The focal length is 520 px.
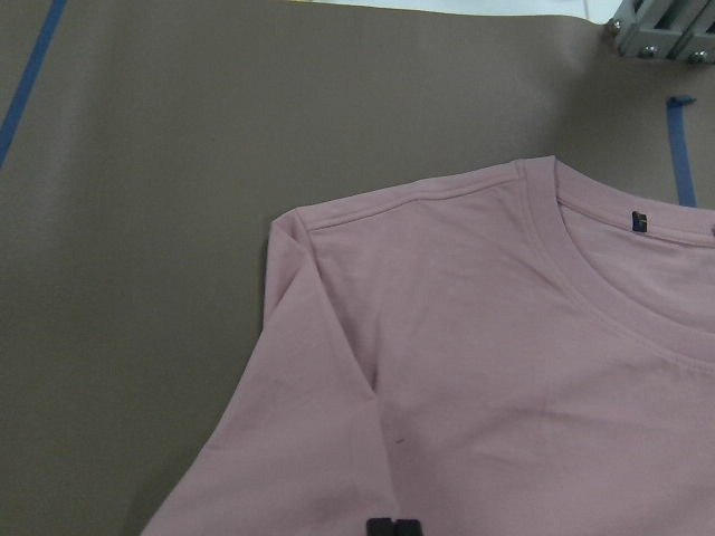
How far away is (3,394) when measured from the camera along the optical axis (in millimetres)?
246

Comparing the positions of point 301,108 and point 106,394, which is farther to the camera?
point 301,108

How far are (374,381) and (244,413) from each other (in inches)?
2.51

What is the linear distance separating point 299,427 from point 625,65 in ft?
0.986

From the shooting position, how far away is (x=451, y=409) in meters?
0.250

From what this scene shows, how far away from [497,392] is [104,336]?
7.73 inches

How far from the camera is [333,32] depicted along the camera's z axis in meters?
0.337

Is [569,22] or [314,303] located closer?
[314,303]

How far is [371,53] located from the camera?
332mm

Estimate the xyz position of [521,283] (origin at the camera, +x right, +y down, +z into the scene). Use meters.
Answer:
(0.086, 0.006, 0.276)

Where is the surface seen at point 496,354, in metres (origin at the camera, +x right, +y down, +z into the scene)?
(0.069, 0.042, 0.261)

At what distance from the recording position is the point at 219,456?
23.8cm

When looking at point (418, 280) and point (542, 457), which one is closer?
point (542, 457)

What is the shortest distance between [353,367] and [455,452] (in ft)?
0.202

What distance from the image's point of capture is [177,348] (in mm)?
258

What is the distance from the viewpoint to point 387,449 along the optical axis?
242 millimetres

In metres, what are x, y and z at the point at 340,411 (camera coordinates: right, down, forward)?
(-0.009, 0.067, 0.247)

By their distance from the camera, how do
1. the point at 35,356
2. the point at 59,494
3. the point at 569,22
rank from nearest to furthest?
the point at 59,494
the point at 35,356
the point at 569,22

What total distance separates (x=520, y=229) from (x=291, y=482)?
177mm

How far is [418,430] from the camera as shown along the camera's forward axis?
0.246 meters

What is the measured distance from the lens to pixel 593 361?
26.1 cm

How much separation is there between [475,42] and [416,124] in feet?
0.253

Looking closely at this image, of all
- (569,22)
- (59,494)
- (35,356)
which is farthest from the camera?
(569,22)
